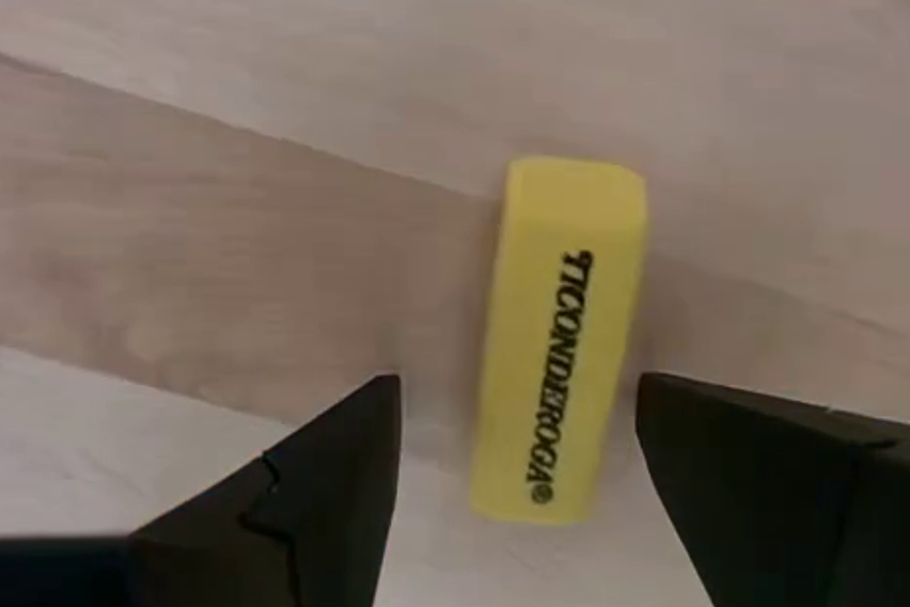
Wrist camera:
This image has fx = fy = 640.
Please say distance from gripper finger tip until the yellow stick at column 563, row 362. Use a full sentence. The yellow stick at column 563, row 362 sits 1.4 cm from the gripper's fingertips.
